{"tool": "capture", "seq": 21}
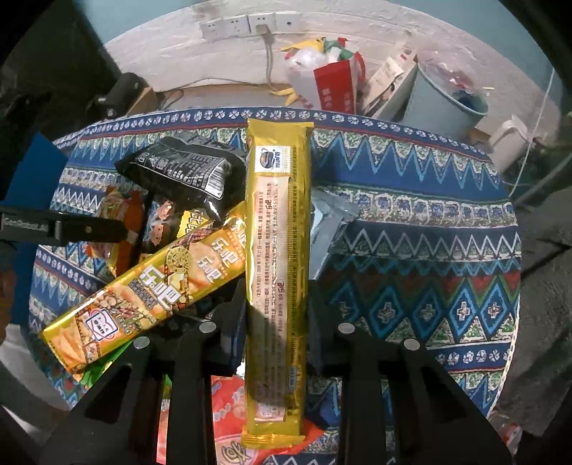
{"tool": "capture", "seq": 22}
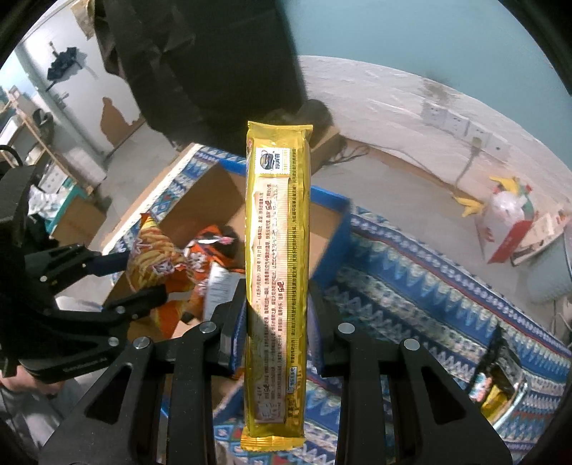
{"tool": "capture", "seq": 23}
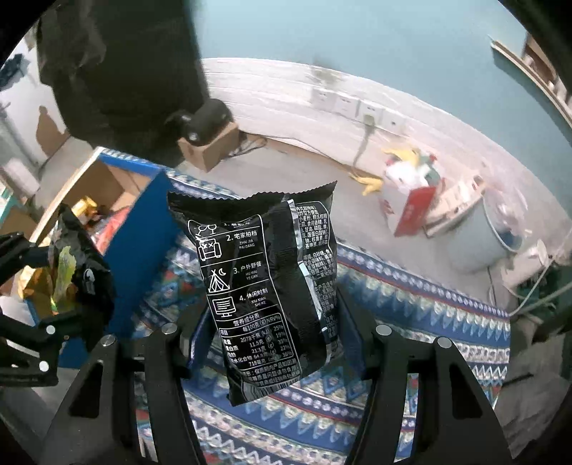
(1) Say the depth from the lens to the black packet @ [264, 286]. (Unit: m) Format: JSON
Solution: {"value_m": 0.088}
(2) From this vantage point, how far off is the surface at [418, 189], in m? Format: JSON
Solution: {"value_m": 0.508}
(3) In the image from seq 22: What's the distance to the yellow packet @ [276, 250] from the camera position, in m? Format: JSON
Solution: {"value_m": 0.097}
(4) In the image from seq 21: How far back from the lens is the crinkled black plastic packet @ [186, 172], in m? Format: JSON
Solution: {"value_m": 0.133}
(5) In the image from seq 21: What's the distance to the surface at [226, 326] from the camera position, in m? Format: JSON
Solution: {"value_m": 0.077}
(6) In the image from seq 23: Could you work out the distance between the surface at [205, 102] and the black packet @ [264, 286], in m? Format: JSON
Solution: {"value_m": 0.992}
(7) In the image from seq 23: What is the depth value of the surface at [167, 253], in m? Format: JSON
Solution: {"value_m": 0.297}
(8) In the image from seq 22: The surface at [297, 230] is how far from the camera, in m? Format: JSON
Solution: {"value_m": 0.099}
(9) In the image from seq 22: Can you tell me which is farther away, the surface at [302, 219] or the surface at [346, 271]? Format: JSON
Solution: {"value": "surface at [346, 271]"}
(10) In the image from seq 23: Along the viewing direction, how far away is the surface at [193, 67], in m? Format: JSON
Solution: {"value_m": 0.660}
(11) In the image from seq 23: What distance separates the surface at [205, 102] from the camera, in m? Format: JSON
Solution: {"value_m": 0.815}
